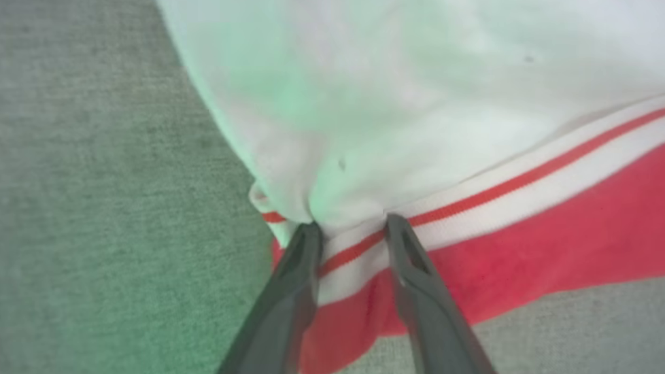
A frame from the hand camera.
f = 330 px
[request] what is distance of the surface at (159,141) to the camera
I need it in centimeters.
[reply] Roughly 7.6 centimeters from the viewpoint.
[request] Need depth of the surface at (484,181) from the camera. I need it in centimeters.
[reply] The depth is 8.4 centimeters.
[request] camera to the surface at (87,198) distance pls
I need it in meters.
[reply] I'd estimate 0.079 meters.
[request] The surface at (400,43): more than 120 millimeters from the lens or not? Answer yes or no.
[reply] no
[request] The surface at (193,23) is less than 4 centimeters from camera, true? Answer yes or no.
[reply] no
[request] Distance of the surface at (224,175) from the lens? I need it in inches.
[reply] The surface at (224,175) sits about 3.1 inches away.
